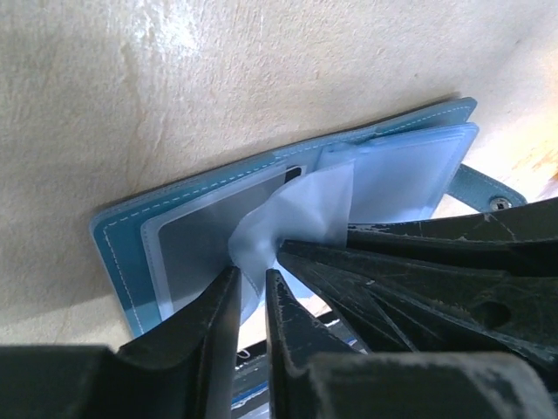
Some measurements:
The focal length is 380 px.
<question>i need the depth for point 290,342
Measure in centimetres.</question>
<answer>Approximately 7.6 cm</answer>
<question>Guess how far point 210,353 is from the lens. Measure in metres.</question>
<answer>Approximately 0.073 m</answer>
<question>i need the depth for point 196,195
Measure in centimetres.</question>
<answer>Approximately 11.0 cm</answer>
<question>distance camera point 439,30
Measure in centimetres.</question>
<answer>Approximately 12.7 cm</answer>
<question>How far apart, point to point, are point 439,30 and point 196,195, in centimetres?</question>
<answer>Approximately 9.8 cm</answer>
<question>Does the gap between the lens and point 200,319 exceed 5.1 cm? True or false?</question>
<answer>True</answer>
